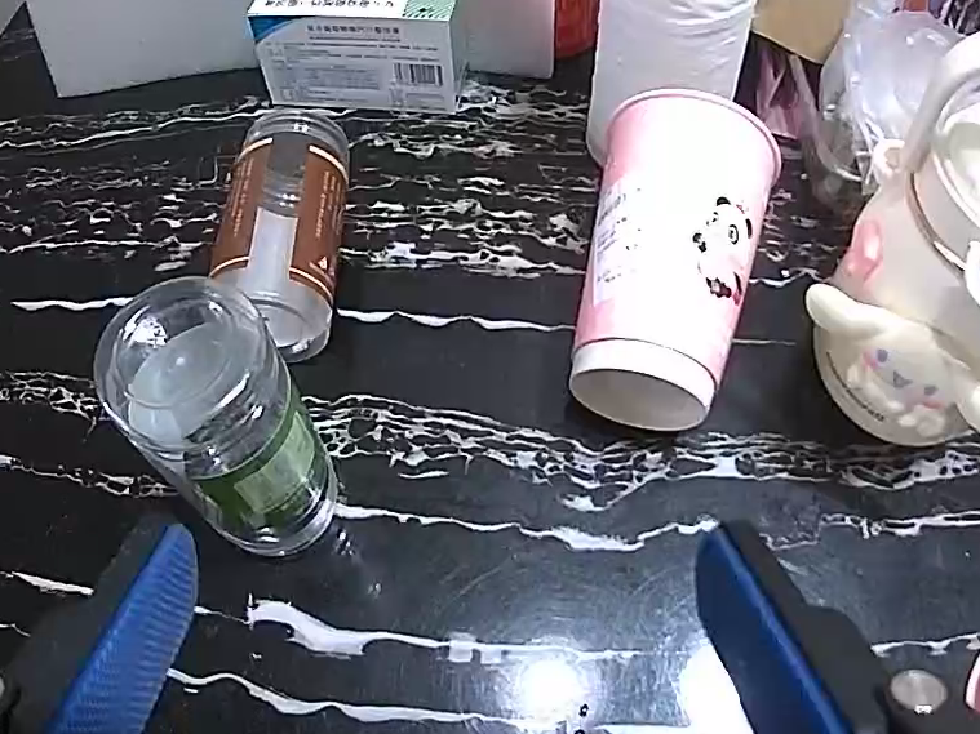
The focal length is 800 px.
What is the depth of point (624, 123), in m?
0.369
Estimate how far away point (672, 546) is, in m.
0.321
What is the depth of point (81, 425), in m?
0.375
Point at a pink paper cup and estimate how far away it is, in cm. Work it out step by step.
Position in the image: (690, 179)
Edge pixels: (591, 240), (748, 280)
Span in pixels = √((748 - 591)² + (280 - 240)²) = 162 px
Actual span ≈ 7.1 cm
Depth = focal length · actual span / span in pixels = 800 · 7.1 / 162 = 35.1 cm
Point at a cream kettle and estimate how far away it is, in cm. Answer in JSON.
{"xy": [940, 312], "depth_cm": 25.3}
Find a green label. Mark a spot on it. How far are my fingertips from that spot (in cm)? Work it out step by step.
Where the fingertips would meet: at (451, 528), depth ≈ 12.9 cm
Green label: at (288, 470), depth ≈ 27.1 cm
Forward = object depth - fingertip depth = 27.1 - 12.9 = 14.2 cm
Right of the fingertips ≈ -5.6 cm
Down from the fingertips ≈ 2.0 cm
Total distance = √(forward² + right² + down²) = √(14.2² + (-5.6)² + 2.0²) = 15.4 cm
